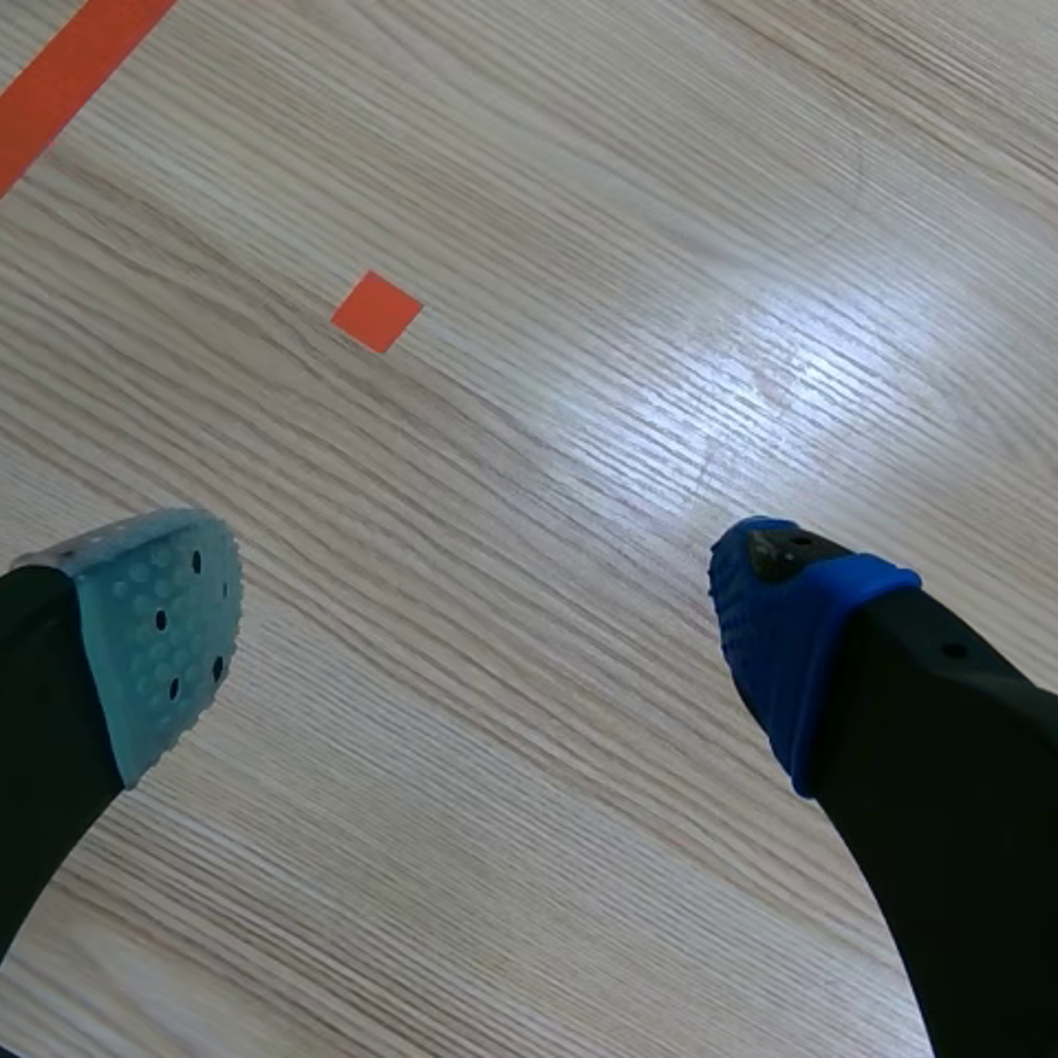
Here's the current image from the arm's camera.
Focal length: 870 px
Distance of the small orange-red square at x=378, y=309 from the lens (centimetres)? Depth: 25.9 cm.
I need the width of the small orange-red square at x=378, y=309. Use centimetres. Close to 1.9 cm.
